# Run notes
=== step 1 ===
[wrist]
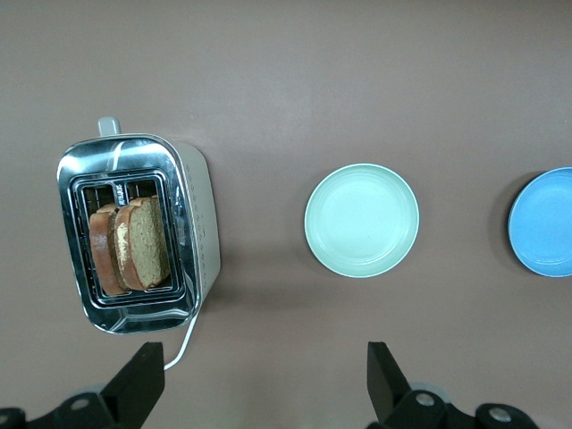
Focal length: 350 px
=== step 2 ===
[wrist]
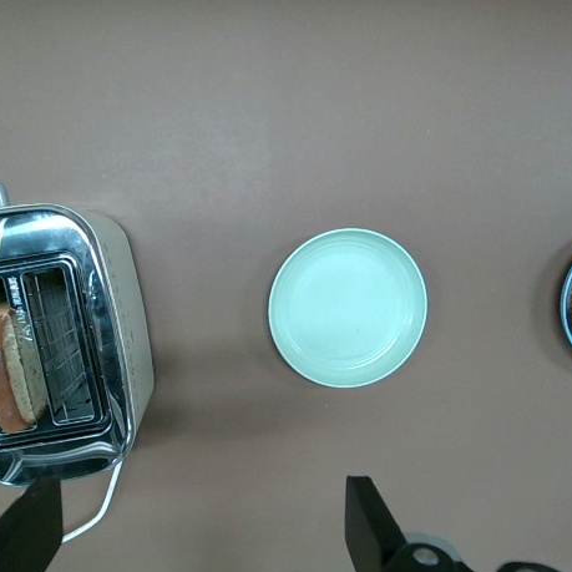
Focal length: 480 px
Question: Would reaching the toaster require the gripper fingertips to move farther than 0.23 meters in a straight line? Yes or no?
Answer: yes

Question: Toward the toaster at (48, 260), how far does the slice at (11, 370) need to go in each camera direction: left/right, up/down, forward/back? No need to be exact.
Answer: 0.02 meters to the right, then 0.09 meters up, then 0.02 meters forward

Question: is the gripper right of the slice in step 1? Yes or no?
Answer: yes

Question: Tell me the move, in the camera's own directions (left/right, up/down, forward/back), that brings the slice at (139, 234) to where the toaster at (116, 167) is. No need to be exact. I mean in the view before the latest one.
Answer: 0.03 meters to the left, then 0.08 meters up, then 0.01 meters forward

